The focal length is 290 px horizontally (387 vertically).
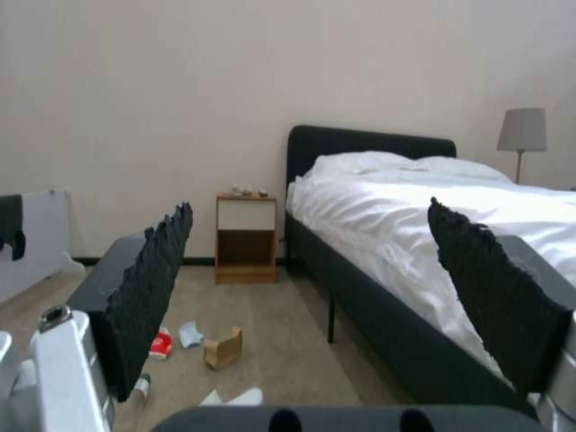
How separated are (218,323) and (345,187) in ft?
2.579

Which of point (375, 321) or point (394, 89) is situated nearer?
point (375, 321)

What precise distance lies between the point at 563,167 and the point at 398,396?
298.4 centimetres

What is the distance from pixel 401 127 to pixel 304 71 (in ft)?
2.924

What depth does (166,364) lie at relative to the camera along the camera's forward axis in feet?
3.647

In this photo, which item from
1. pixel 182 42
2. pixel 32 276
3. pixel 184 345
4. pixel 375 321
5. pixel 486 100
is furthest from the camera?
pixel 486 100

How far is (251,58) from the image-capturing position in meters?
2.108

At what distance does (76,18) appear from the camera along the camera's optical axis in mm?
1870

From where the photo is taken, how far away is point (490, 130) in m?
2.602

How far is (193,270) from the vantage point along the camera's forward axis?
207.3 centimetres

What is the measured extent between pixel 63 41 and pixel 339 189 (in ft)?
6.316

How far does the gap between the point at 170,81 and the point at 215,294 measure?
115.3cm

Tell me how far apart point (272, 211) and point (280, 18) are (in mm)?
1078

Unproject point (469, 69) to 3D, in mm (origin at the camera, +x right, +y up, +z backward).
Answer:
(1533, 917, -2474)

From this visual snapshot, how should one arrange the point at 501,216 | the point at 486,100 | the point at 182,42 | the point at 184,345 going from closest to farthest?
the point at 501,216 → the point at 184,345 → the point at 182,42 → the point at 486,100

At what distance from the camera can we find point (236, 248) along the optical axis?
1.960 metres

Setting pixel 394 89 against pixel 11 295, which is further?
pixel 394 89

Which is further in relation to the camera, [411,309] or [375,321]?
[375,321]

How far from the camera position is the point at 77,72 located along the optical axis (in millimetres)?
1903

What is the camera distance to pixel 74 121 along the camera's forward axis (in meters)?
1.931

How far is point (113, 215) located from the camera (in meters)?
2.032

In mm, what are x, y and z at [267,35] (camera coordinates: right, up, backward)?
(-159, 969, -2114)

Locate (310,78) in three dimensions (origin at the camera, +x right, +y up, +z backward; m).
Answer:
(0.161, 0.771, -2.213)
